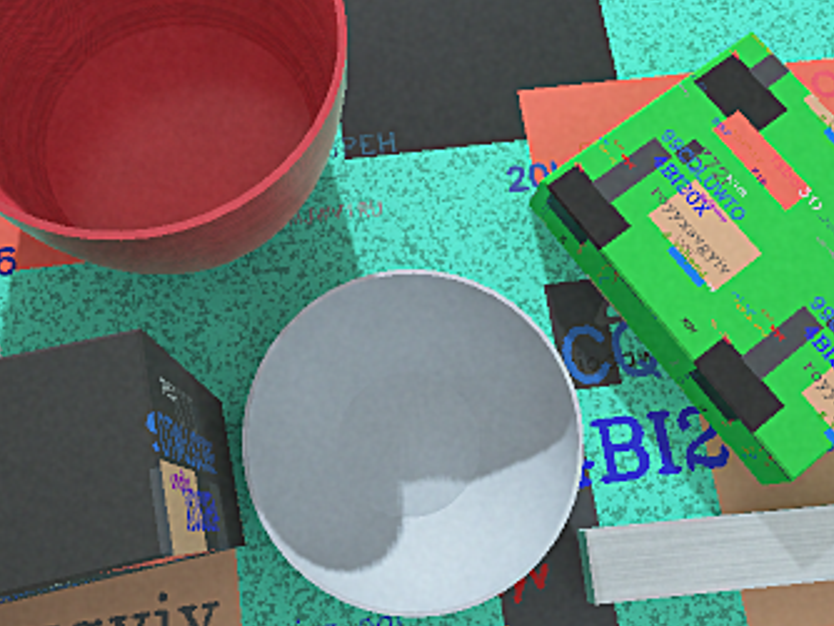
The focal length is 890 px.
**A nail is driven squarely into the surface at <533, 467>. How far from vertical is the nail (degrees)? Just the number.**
43

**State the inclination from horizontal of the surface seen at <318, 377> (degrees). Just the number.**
37

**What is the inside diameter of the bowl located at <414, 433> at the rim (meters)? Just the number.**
0.088

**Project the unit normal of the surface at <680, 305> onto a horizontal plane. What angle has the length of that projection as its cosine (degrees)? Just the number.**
90

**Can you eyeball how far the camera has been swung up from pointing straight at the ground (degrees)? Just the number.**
14

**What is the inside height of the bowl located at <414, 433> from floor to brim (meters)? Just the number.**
0.029

